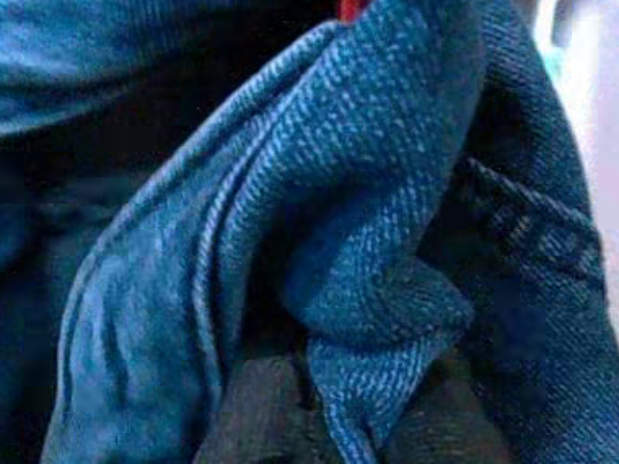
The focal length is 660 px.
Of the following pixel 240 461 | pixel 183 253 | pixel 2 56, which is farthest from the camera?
pixel 2 56

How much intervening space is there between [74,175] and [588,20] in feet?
1.610

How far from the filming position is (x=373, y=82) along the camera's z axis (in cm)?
6.2

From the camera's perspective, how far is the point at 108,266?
10.4cm

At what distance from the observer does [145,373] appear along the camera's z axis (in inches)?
3.65

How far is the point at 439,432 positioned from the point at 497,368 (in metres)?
0.037

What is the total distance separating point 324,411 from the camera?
0.066 metres

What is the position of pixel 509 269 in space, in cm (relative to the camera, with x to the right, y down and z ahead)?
(2.9, 0.5, 9.5)

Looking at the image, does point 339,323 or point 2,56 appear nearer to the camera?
point 339,323

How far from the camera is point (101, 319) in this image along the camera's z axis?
103 mm

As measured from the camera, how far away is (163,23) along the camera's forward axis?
0.101 meters

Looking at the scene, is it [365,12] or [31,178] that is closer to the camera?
[365,12]

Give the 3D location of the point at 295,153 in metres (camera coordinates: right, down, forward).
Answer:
(-0.001, -0.008, 0.066)

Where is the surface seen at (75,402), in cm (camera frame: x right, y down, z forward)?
(-4.0, 2.9, 10.9)

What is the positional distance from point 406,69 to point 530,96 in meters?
0.034

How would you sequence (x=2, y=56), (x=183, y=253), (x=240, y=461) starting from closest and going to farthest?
(x=240, y=461) < (x=183, y=253) < (x=2, y=56)

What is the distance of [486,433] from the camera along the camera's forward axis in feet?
0.211

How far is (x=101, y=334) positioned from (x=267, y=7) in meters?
0.056

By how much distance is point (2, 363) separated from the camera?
0.144 meters

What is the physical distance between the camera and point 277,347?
76mm

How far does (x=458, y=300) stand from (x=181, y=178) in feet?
0.129

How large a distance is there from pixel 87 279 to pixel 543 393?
7.5 cm

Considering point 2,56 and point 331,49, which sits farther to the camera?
point 2,56
